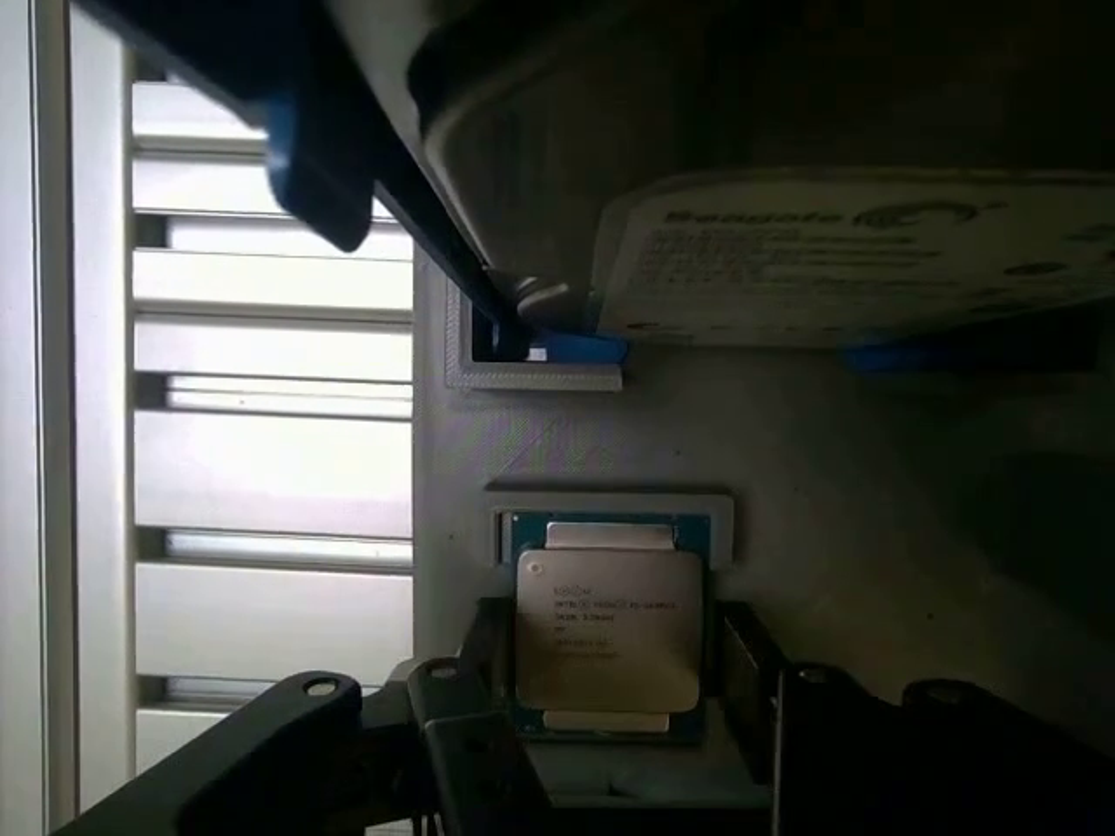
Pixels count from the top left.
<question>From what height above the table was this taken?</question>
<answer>It's 16.6 cm up.</answer>
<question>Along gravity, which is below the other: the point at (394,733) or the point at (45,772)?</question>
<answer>It's the point at (45,772).</answer>
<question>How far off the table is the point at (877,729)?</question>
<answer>It's 7.3 cm up.</answer>
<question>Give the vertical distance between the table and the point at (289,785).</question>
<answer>It's 8.4 cm up.</answer>
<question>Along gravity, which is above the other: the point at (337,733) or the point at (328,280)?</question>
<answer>It's the point at (337,733).</answer>
